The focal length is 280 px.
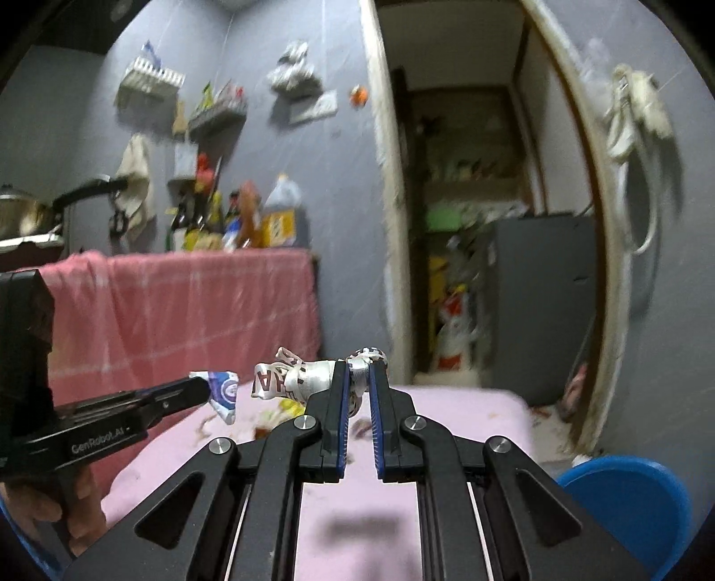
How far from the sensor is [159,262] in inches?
12.95

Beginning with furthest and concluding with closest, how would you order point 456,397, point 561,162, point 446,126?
1. point 446,126
2. point 561,162
3. point 456,397

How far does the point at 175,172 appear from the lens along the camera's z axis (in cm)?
75.5

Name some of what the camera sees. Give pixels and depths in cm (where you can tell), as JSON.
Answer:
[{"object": "blue bin", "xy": [635, 496]}, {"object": "red-lettered wrapper", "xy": [291, 380], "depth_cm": 12.3}]

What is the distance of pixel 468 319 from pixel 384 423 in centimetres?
164.6

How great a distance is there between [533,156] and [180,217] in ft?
6.821

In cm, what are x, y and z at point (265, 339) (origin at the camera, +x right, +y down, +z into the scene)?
(-19.3, 9.1, 57.2)

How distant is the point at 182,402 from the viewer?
0.142 metres

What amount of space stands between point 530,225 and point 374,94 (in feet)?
2.501

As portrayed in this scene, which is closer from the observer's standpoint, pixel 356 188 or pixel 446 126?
pixel 356 188

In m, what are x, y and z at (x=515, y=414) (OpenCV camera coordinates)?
(0.214, 0.155, 0.295)

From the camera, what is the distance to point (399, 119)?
4.774 feet

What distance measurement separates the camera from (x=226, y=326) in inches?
18.35

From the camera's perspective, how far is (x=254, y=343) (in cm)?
53.9

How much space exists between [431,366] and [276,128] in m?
1.538

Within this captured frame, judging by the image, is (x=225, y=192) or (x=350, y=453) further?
(x=225, y=192)

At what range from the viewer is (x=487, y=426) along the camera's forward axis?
0.278 metres

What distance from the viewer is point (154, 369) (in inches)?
12.41
